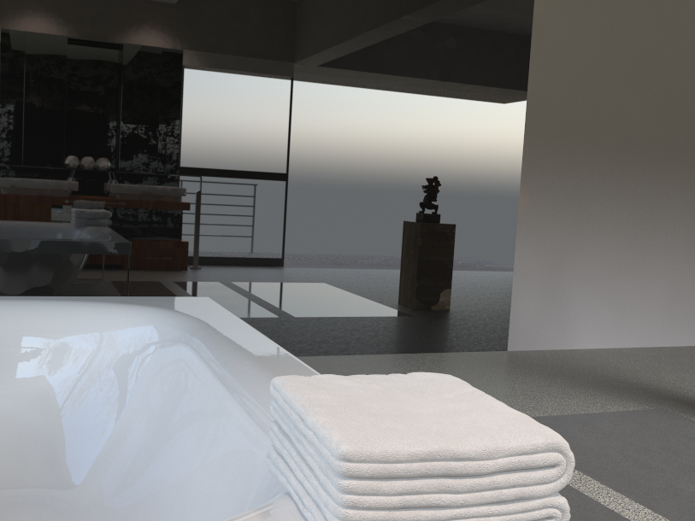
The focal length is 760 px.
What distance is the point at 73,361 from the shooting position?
2.30 meters

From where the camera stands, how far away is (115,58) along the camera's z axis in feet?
11.8

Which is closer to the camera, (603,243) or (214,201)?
(214,201)

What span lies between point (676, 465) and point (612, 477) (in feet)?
1.07

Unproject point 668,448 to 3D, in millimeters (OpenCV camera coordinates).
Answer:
(1216, 716, 2928)

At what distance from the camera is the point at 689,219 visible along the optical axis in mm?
5077

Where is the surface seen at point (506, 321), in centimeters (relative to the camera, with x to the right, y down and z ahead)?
(96, 37, 461)

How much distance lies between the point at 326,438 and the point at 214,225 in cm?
310

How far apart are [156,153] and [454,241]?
69.3 inches

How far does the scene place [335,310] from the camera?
4.16 metres

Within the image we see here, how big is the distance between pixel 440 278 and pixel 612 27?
189 centimetres

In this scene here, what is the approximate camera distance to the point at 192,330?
2143 millimetres

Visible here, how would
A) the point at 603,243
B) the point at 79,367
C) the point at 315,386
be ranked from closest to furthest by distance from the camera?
the point at 315,386, the point at 79,367, the point at 603,243

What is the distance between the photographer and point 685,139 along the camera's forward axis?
4991 mm

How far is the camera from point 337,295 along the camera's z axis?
4159mm

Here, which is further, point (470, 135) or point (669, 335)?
point (669, 335)

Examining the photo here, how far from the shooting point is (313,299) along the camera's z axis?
4.11 m

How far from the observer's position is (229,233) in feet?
12.8

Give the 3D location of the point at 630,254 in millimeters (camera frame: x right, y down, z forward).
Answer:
(1810, -42, 4915)

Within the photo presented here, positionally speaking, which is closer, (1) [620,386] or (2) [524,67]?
(1) [620,386]

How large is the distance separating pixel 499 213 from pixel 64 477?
121 inches

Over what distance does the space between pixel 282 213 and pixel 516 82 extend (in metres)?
1.62

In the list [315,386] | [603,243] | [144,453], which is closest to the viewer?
[315,386]
